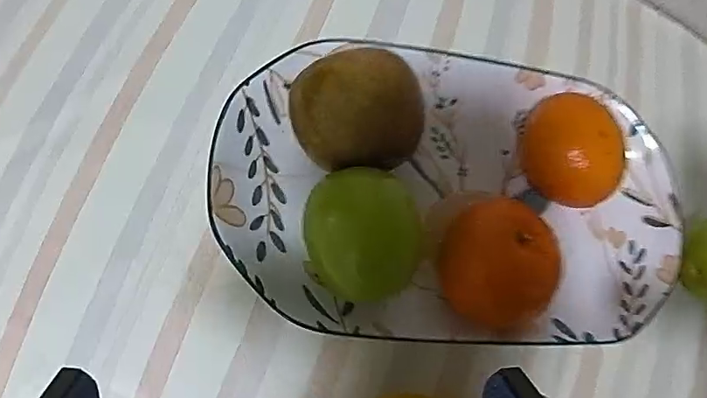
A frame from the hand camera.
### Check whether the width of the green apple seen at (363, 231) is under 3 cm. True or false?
False.

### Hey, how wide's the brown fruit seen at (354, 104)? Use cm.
In reality, the brown fruit seen at (354, 104) is 6.2 cm wide.

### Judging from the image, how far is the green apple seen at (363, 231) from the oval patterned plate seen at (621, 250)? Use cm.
Taking depth into account, the green apple seen at (363, 231) and the oval patterned plate seen at (621, 250) are 17.6 cm apart.

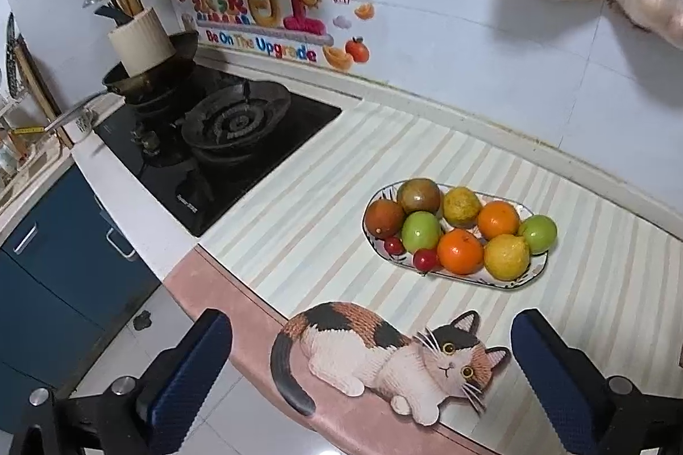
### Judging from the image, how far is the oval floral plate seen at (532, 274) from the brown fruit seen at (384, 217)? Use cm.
Taking depth into account, the oval floral plate seen at (532, 274) and the brown fruit seen at (384, 217) are 22.2 cm apart.

